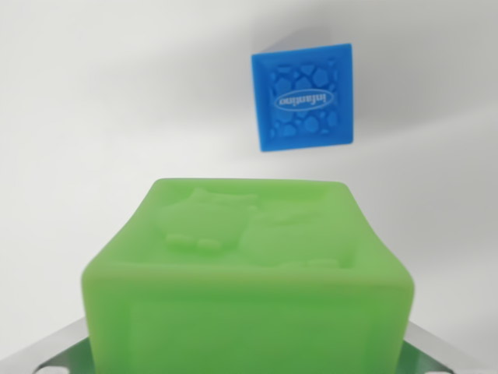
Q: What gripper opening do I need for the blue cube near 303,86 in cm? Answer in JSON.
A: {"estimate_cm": 5.3}
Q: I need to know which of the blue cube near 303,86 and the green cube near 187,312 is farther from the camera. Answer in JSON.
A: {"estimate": "blue cube"}
